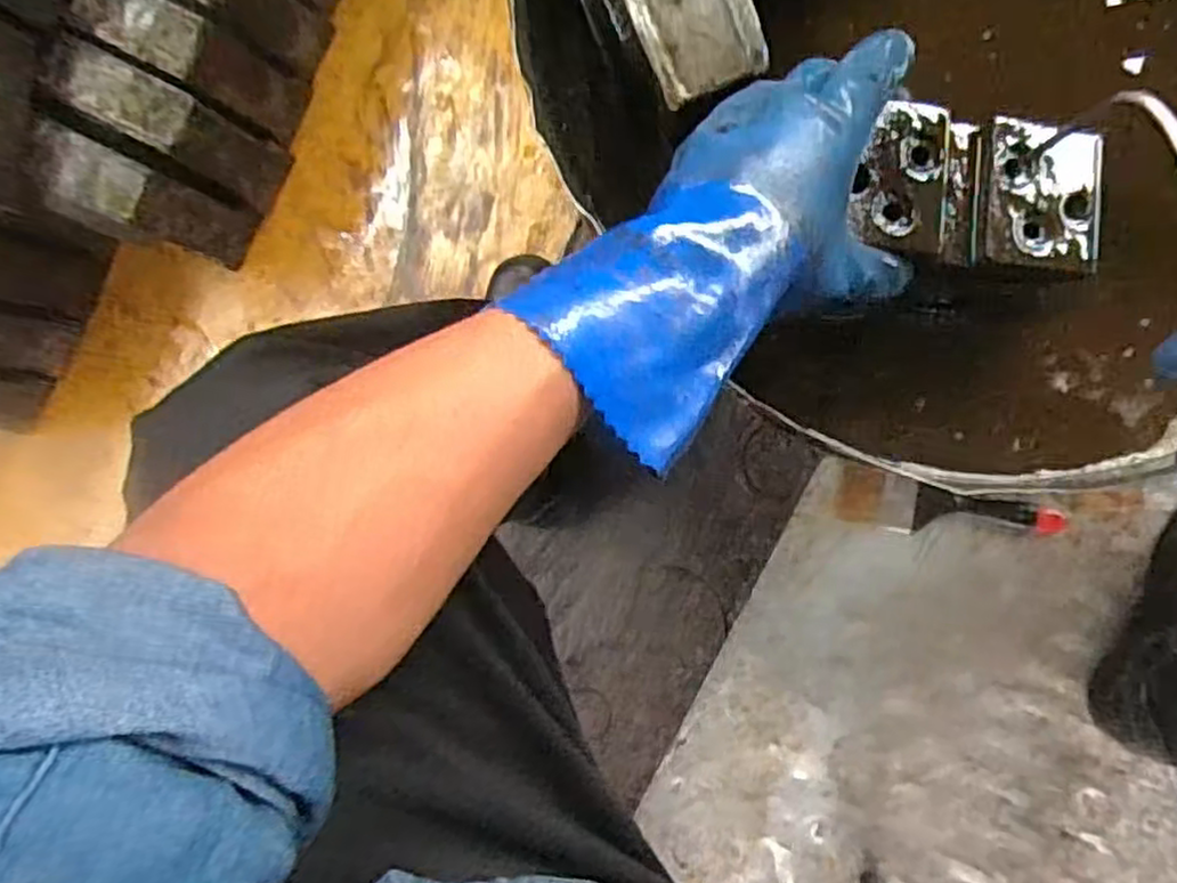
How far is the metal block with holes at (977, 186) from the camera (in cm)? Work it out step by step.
Edges: (857, 171), (1100, 212)
True span ~ 12.4 cm
Apparent span = sqrt((1100 - 857)**2 + (212 - 171)**2) = 246 px
Focal length ~ 800 px
Distance from the camera = focal length * true span / apparent span = 800 * 12.4 / 246 = 40.3 cm
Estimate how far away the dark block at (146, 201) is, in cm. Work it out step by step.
Edges: (33, 148), (248, 249)
True span ~ 25.2 cm
Apparent span = sqrt((248 - 33)**2 + (249 - 148)**2) = 238 px
Distance from the camera = focal length * true span / apparent span = 800 * 25.2 / 238 = 84.7 cm
